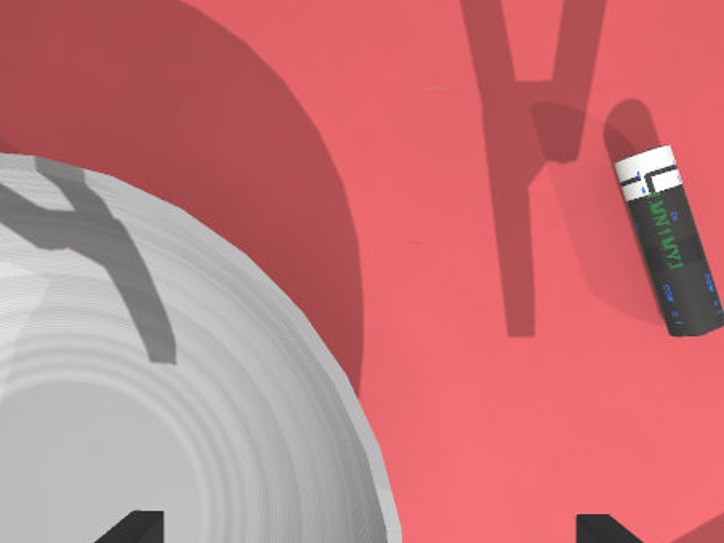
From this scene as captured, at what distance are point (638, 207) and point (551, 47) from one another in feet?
0.170

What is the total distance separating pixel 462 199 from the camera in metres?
0.181

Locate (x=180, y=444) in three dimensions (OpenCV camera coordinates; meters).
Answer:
(-0.051, 0.049, 0.176)

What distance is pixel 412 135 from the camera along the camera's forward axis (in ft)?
0.596

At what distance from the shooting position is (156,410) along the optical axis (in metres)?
0.176

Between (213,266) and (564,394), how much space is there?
10.4 cm

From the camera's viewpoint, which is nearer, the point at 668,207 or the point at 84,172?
the point at 84,172

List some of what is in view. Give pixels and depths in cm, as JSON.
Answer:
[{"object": "battery", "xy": [670, 242], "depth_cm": 16.7}, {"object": "bowl", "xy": [130, 388], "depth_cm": 17.6}]

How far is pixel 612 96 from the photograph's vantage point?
182 mm

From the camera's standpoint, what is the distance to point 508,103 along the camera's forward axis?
0.597 ft

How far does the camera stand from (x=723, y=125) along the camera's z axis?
181 millimetres

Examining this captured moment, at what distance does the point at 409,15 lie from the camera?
0.183 meters

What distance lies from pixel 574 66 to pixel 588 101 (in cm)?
1.1

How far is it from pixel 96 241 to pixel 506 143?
4.49 inches

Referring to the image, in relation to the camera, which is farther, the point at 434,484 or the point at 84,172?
the point at 434,484

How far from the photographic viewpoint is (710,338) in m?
0.180

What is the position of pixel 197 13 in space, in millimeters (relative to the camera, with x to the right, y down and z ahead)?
(-48, -75, 183)
